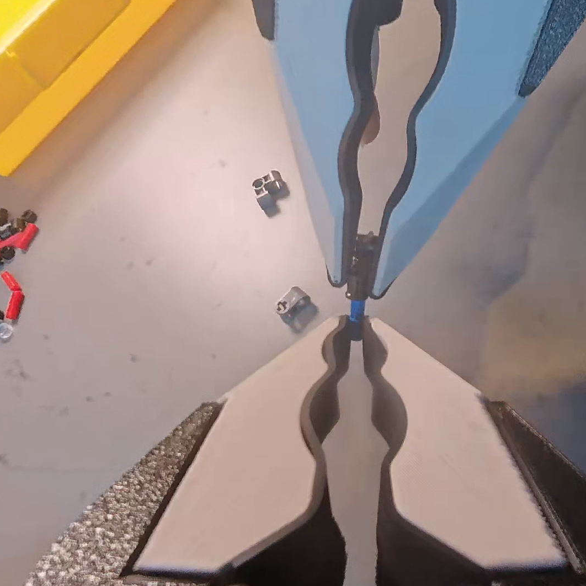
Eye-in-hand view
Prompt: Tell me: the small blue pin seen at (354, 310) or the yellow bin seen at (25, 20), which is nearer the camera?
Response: small blue pin

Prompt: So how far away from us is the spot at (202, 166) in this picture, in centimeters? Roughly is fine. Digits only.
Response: 27

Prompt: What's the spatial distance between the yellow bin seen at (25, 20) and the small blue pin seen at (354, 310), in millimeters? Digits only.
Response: 273

